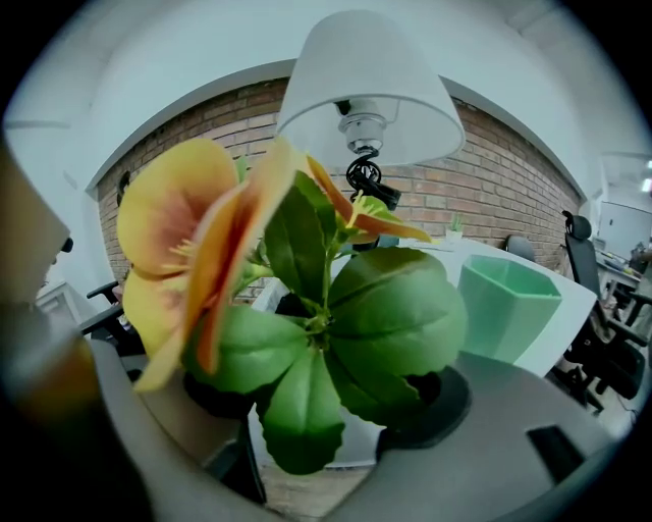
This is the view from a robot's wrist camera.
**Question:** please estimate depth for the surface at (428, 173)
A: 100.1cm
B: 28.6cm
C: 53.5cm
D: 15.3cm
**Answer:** C: 53.5cm

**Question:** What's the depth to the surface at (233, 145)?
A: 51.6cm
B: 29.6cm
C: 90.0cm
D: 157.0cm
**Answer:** A: 51.6cm

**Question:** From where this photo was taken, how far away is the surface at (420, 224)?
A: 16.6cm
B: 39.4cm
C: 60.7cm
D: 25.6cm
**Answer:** C: 60.7cm

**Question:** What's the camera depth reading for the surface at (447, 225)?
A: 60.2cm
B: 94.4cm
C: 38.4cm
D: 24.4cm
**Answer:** A: 60.2cm

